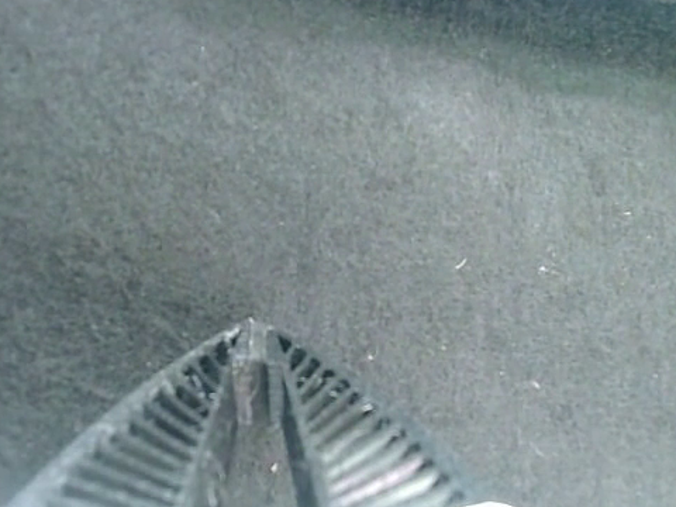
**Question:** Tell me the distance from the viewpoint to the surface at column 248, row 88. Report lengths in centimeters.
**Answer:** 13.9

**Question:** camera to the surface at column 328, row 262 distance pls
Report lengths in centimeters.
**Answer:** 13.8

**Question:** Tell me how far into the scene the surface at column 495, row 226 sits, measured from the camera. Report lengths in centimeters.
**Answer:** 14.8

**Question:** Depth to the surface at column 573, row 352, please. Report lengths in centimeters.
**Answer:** 14.9

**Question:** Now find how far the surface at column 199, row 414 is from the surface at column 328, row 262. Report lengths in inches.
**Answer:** 2.0

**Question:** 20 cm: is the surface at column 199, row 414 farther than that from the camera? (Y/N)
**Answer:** N

